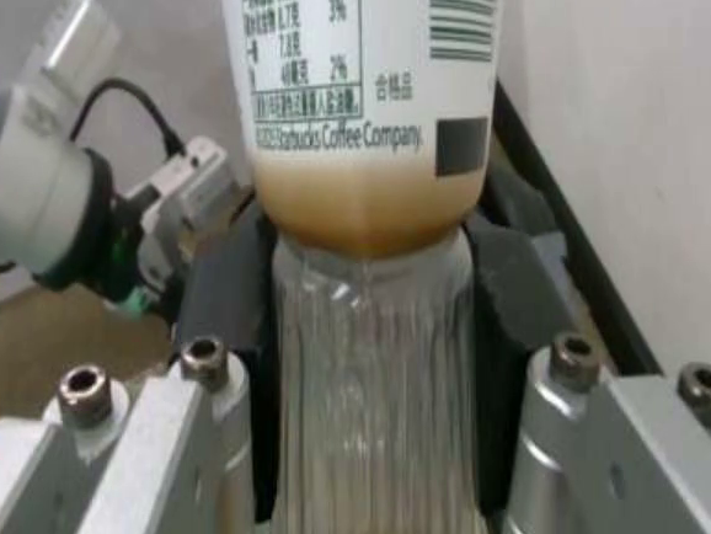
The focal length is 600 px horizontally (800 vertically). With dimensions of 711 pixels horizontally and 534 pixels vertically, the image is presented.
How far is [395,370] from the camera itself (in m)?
0.10

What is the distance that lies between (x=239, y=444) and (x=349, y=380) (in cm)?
2.4

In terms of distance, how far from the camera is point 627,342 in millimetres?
579

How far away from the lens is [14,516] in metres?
0.07

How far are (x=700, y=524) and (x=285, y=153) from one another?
6.6cm

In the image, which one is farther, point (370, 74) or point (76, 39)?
point (76, 39)

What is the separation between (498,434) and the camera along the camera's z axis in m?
0.10

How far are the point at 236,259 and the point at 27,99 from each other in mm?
295

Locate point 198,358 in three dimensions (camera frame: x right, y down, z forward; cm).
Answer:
(-2.3, 1.0, 8.6)

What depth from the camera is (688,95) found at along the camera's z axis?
1.297 feet

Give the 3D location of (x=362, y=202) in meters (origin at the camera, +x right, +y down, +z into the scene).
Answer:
(0.001, -0.008, 0.097)

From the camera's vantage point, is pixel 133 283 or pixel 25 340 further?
pixel 25 340

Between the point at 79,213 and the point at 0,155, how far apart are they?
5.2cm

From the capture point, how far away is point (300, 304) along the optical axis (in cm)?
10.5

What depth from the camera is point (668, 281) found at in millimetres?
482

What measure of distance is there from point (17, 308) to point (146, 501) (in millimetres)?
961

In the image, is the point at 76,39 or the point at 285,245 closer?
the point at 285,245

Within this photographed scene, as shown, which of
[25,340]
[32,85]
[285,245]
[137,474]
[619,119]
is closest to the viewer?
[137,474]

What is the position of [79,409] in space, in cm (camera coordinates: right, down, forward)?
(-3.9, 1.5, 8.1)

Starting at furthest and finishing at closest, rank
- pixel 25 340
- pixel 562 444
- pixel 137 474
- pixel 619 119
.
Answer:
pixel 25 340
pixel 619 119
pixel 562 444
pixel 137 474

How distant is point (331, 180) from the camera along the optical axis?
0.10 m

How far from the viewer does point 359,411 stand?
10.5 centimetres

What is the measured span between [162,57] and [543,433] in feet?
2.01
